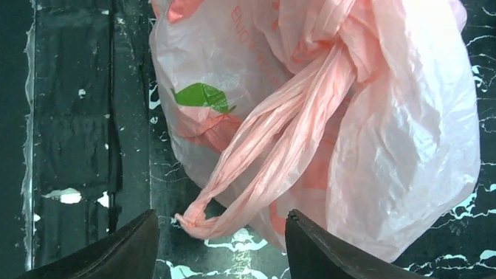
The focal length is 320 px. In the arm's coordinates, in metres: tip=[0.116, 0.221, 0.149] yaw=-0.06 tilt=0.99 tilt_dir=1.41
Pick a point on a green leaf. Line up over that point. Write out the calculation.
Green leaf: at (200, 95)
Going straight down, the gripper lands at: (218, 215)
Error right in the picture ~ -0.007 m
Error up in the picture ~ 0.071 m
Picture right, in the arm's axes = (cos(yaw), sin(yaw)) = (cos(-0.06), sin(-0.06)) = (0.998, -0.060)
Picture up, in the arm's axes = (-sin(yaw), cos(yaw)) = (0.060, 0.998)
Move = error right * picture right + error up * picture up = -0.007 * (0.998, -0.060) + 0.071 * (0.060, 0.998) = (-0.003, 0.071) m
Goal = tip + move = (0.116, 0.221) + (-0.003, 0.071) = (0.113, 0.292) m
Distance to move = sqrt((-0.003)**2 + 0.071**2) = 0.071 m
Lined up already (within 0.02 m)? 0.071 >= 0.02, so no
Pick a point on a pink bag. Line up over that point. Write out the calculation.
Pink bag: at (317, 86)
Going straight down, the gripper lands at: (218, 215)
Error right in the picture ~ 0.041 m
Error up in the picture ~ 0.057 m
Picture right, in the arm's axes = (cos(yaw), sin(yaw)) = (cos(-0.06), sin(-0.06)) = (0.998, -0.060)
Picture up, in the arm's axes = (-sin(yaw), cos(yaw)) = (0.060, 0.998)
Move = error right * picture right + error up * picture up = 0.041 * (0.998, -0.060) + 0.057 * (0.060, 0.998) = (0.044, 0.054) m
Goal = tip + move = (0.116, 0.221) + (0.044, 0.054) = (0.160, 0.275) m
Distance to move = sqrt(0.044**2 + 0.054**2) = 0.070 m
Lined up already (within 0.02 m)? 0.070 >= 0.02, so no
